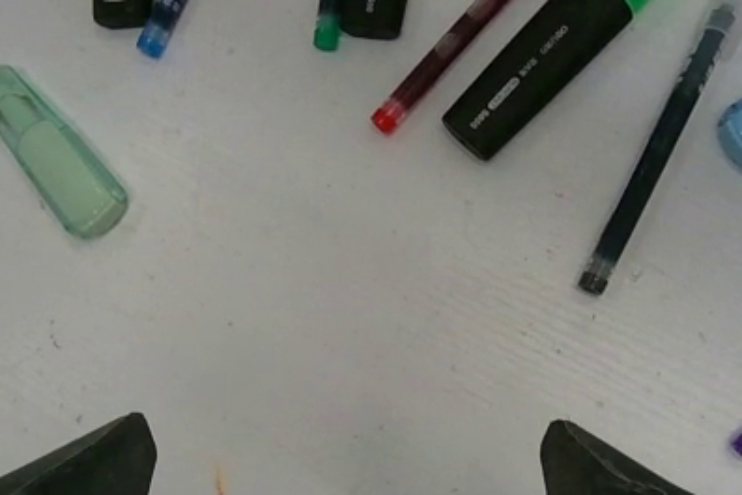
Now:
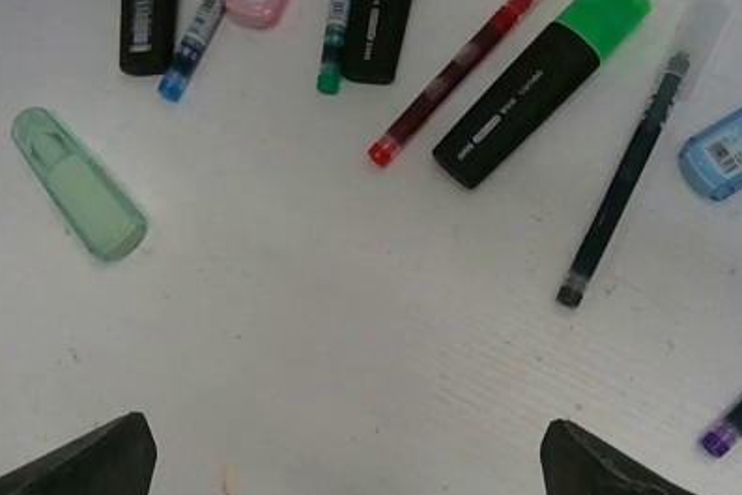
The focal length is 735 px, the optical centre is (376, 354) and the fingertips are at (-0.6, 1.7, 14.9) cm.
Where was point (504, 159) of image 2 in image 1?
[522, 127]
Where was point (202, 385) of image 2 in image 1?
[193, 377]
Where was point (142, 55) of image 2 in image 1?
[118, 5]
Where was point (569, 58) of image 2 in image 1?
[597, 11]
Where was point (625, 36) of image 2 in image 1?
out of view
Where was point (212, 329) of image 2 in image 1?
[202, 316]
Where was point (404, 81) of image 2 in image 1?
[411, 36]
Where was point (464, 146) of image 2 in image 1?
[478, 113]
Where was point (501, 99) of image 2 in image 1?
[521, 59]
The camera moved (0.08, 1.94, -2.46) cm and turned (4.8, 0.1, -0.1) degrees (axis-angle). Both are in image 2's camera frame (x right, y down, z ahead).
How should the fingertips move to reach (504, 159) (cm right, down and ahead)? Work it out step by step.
Same point in image 1: (522, 127)
Lens distortion: small
Without the rotation = (522, 127) rotated by (-4.8, -0.1, 0.1) degrees = (518, 193)
Parallax in y = 193 − 159 = 34 px
Pixels from centre = 193 − 354 = -161 px
Depth = (focal length × move down − pixels from centre × move ahead) / parallax = (735 × 1.94 − (-161) × (-2.46)) / 34 = (1425.9 − 396.06) / 34 = 1029.84 / 34 = 30.3 cm
Right of the camera = (x − centre x) × depth / focal length = (504 − 376) × 30.3 / 735 = 5.3 cm
Down from the camera = (y − centre y) × depth / focal length = (159 − 354) × 30.3 / 735 = -8.0 cm
From the fingertips = (right, down, depth) − fingertips = (5.3, -8.0, 30.3) − (-0.6, 1.7, 14.9) = (5.9, -9.7, 15.4) cm
Between the fingers? no
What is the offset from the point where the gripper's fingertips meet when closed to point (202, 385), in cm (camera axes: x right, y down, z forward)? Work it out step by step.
Same point in image 1: (193, 377)
Lens distortion: small
Without the rotation = (193, 377) rotated by (-4.8, -0.1, 0.1) degrees = (190, 439)
Parallax in y = 439 − 385 = 54 px
Pixels from centre = 439 − 354 = 85 px
Depth = (focal length × move down − pixels from centre × move ahead) / parallax = (735 × 1.94 − 85 × (-2.46)) / 54 = (1425.9 − (-209.1)) / 54 = 1635 / 54 = 30.3 cm
Right of the camera = (x − centre x) × depth / focal length = (202 − 376) × 30.3 / 735 = -7.2 cm
Down from the camera = (y − centre y) × depth / focal length = (385 − 354) × 30.3 / 735 = 1.3 cm
From the fingertips = (right, down, depth) − fingertips = (-7.2, 1.3, 30.3) − (-0.6, 1.7, 14.9) = (-6.6, -0.4, 15.4) cm
Between the fingers? no
